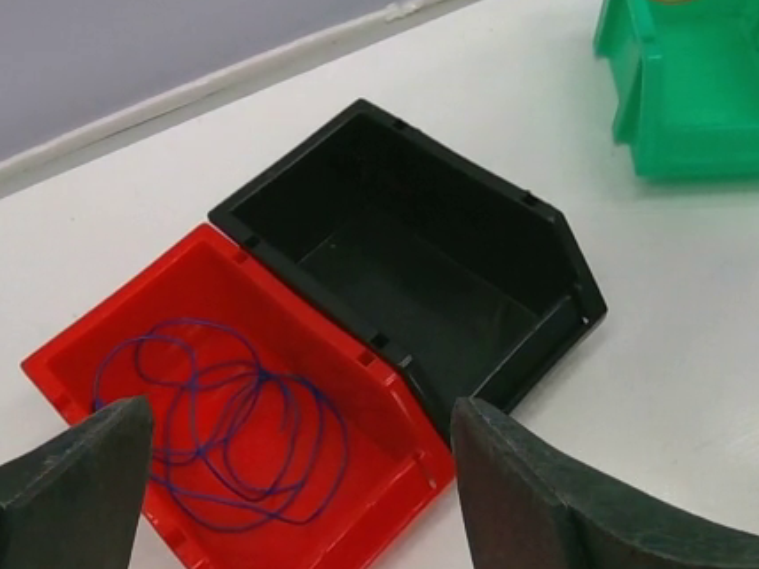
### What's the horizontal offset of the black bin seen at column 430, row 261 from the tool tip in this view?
Right: 7.0 cm

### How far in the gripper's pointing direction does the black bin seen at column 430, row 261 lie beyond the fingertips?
22.3 cm

